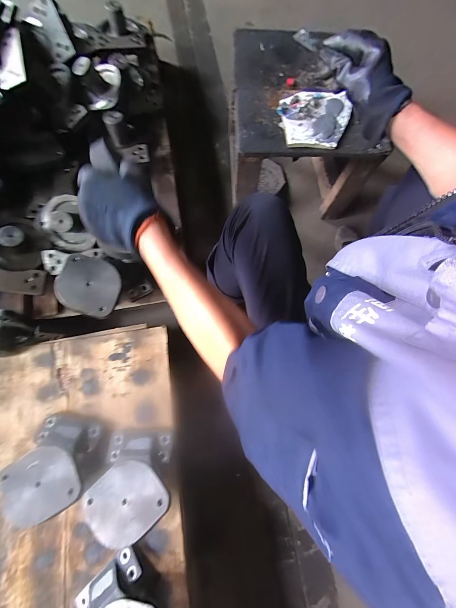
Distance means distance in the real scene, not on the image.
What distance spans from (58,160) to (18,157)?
89 mm

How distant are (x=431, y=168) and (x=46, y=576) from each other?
1.072 metres

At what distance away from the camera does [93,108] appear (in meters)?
0.761

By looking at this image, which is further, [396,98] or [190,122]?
[190,122]

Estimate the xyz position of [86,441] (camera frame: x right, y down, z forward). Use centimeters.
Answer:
(-33.0, 32.2, 60.9)

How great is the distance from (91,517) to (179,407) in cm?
25.7

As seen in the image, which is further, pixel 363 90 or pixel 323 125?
pixel 323 125

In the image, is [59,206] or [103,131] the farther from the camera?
[103,131]

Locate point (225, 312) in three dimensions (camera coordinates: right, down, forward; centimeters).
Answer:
(-0.3, 1.0, 28.3)

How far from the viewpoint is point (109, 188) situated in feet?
0.949

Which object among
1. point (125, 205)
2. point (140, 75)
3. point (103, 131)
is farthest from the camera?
point (140, 75)

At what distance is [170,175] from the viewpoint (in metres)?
0.806

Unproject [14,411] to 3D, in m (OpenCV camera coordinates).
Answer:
(-0.527, 0.264, 0.642)

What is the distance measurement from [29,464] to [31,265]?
1.544 feet

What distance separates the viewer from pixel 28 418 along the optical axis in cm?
64.0

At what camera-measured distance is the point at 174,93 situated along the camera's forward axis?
935mm

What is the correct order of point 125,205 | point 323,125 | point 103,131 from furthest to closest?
point 103,131
point 323,125
point 125,205

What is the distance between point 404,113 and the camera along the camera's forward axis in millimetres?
365

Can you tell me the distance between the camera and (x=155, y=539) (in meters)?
0.581

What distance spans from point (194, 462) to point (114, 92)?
3.465 ft

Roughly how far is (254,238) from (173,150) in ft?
2.067

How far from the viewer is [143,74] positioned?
0.873 metres

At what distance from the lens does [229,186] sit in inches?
38.33
